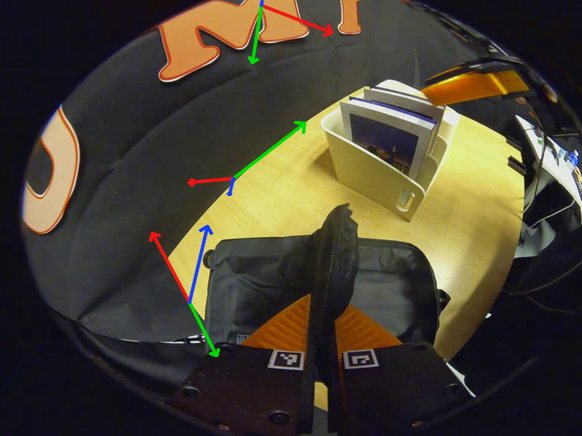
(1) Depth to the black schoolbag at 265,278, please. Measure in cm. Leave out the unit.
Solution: 33.1
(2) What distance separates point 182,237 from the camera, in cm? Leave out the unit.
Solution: 55.3
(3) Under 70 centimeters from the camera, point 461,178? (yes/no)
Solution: Yes
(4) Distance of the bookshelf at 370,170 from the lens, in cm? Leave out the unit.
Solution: 33.6
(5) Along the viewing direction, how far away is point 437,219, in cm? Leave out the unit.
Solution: 35.1
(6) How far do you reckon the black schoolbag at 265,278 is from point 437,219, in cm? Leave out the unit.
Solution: 39.9
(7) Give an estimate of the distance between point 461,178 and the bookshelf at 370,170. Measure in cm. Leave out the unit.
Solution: 31.2
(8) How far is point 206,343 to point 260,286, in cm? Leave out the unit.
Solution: 17.4
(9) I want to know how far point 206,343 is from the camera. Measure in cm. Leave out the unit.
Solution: 26.2
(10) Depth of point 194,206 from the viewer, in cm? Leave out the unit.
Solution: 52.0
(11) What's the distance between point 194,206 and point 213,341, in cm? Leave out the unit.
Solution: 40.9
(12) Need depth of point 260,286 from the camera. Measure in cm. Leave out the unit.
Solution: 32.4
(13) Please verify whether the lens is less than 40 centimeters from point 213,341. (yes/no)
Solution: Yes
